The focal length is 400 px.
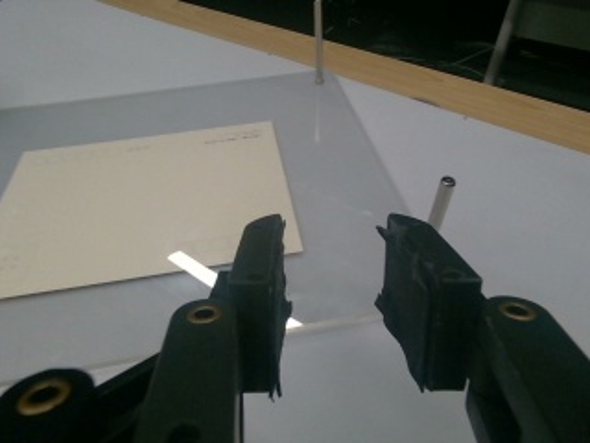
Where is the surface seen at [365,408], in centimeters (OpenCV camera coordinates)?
(3.0, 7.8, 16.6)

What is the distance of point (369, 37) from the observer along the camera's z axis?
1.906 metres

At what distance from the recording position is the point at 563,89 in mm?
1660

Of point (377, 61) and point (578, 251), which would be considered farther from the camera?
point (377, 61)

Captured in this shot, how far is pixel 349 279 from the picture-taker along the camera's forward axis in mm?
212

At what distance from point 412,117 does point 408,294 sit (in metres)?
0.264

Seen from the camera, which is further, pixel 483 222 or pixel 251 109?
pixel 251 109

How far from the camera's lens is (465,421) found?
6.36 inches

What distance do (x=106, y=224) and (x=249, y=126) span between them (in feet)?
0.428

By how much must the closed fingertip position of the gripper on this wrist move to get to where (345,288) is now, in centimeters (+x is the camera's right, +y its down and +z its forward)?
(1.6, 2.8, 9.5)

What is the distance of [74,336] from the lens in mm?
193

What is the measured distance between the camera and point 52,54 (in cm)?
41.2

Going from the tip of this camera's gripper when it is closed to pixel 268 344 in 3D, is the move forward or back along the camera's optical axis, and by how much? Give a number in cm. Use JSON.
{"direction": "back", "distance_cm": 3.8}

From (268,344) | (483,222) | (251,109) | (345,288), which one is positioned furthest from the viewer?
(251,109)

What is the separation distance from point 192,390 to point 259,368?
2.3 centimetres

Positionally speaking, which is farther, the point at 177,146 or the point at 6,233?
the point at 177,146

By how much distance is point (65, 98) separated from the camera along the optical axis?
350mm

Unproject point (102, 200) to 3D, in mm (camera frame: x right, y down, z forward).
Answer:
(-124, -14, 258)

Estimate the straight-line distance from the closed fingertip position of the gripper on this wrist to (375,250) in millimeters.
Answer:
119

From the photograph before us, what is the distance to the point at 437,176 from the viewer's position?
26.8 cm

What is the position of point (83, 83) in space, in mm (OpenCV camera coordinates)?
(-194, -126, 369)

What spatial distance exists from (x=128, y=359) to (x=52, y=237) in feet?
0.332

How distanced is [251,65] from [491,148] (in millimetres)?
231

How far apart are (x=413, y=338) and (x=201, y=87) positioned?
331 millimetres

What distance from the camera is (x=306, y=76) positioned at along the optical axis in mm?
369

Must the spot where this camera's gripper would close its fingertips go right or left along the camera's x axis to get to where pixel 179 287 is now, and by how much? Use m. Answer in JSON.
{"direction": "left", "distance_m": 0.071}

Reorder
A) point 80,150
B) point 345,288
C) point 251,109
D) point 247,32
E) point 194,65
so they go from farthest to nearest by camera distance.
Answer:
point 247,32
point 194,65
point 251,109
point 80,150
point 345,288
